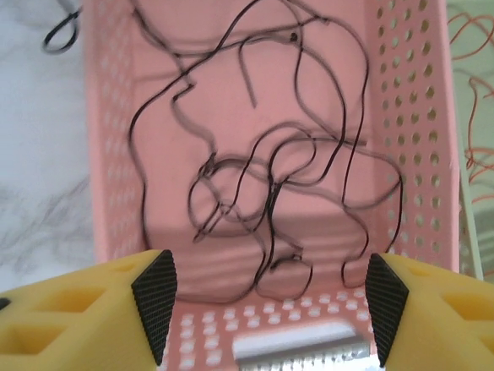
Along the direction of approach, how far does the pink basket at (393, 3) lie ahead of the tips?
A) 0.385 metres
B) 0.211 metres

B)

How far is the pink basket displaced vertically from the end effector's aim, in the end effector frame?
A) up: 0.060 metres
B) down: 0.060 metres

A)

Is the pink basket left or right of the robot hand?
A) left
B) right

B)

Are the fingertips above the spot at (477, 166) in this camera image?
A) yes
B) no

B)

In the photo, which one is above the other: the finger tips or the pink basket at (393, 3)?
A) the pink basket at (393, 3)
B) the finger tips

A)

